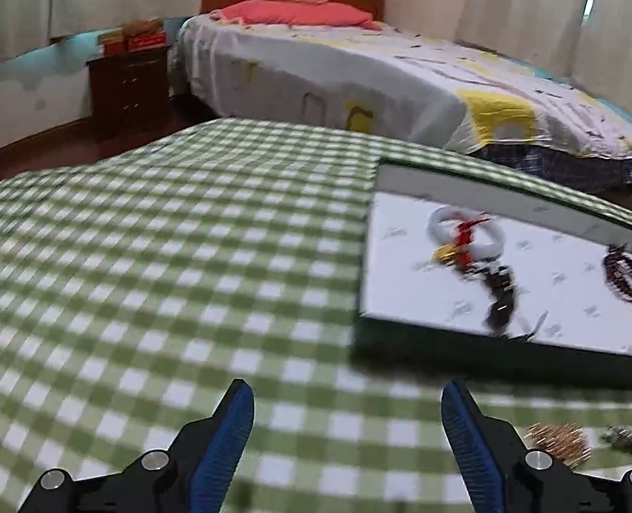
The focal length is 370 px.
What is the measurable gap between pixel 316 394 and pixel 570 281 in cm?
24.5

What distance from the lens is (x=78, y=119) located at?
1.89 m

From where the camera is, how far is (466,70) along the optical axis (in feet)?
2.71

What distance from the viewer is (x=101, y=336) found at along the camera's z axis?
0.20 m

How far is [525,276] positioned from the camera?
0.888ft

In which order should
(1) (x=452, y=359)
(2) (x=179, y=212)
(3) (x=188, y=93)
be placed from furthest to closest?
(3) (x=188, y=93), (2) (x=179, y=212), (1) (x=452, y=359)

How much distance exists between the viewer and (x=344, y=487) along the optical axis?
0.467ft

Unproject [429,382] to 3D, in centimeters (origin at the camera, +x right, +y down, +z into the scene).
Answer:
(6.2, 6.8, 19.0)

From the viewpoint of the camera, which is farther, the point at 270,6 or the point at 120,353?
the point at 270,6

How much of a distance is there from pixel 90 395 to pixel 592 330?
0.34m

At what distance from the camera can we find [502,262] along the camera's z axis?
0.28 metres

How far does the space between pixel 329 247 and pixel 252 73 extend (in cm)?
104.7

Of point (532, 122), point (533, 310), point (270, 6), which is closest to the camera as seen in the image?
point (533, 310)

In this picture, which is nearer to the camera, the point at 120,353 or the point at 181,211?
the point at 120,353

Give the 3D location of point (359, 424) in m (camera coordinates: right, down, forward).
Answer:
(0.020, 0.081, 0.169)

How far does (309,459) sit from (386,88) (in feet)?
2.13

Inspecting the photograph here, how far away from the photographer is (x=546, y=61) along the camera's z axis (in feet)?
4.72

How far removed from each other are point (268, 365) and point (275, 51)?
1021 millimetres

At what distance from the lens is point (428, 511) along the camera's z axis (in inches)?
5.19

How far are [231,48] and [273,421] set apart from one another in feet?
4.69

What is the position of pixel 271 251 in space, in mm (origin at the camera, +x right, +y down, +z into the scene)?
(-33, -4, 273)

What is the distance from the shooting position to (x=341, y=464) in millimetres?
151

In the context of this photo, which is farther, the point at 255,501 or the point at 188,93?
the point at 188,93
